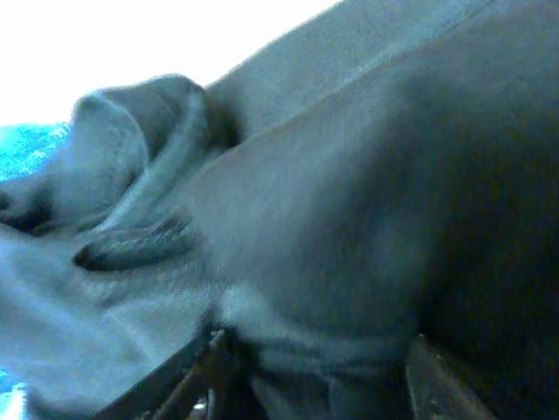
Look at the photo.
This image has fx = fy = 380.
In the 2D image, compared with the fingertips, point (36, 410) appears lower.
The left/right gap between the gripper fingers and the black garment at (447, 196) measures 29 millimetres to the right.
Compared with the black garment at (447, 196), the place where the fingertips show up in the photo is lower.
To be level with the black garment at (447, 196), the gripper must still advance 8 millimetres.
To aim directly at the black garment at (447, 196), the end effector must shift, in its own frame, up.
